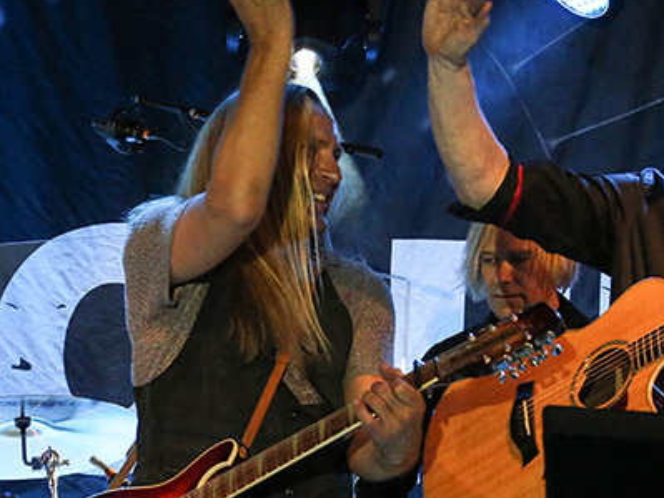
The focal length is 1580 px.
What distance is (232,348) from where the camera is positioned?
403cm

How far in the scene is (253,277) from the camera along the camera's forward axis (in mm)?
4081

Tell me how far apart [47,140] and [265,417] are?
11.0 feet

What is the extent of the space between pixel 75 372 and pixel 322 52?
1741mm

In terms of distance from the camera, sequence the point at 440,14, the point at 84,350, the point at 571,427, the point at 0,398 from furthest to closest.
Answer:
the point at 84,350 → the point at 0,398 → the point at 440,14 → the point at 571,427

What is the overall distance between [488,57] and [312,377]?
3.24 m

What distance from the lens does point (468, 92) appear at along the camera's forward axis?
402 cm

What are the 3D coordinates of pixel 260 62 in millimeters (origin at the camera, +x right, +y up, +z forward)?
(-177, 461, 3959)

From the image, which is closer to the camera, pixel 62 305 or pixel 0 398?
pixel 0 398

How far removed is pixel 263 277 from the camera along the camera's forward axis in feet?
13.4

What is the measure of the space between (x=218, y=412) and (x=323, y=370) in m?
0.32

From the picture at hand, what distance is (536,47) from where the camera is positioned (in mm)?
7041

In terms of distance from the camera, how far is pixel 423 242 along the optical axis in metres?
6.93

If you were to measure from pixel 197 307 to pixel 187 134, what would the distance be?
3.06 meters

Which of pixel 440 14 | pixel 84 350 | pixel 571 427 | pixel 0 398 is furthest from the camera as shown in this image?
pixel 84 350

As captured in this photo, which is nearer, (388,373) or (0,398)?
(388,373)

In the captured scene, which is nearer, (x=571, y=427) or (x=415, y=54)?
(x=571, y=427)

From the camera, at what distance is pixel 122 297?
6962 millimetres

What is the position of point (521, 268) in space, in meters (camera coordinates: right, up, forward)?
(0.66, -0.07, 5.50)

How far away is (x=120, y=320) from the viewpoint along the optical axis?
6919 mm

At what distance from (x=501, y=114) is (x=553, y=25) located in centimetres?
46

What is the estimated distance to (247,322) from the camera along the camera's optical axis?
4.03 meters

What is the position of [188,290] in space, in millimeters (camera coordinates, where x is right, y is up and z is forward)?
(-368, -108, 4072)
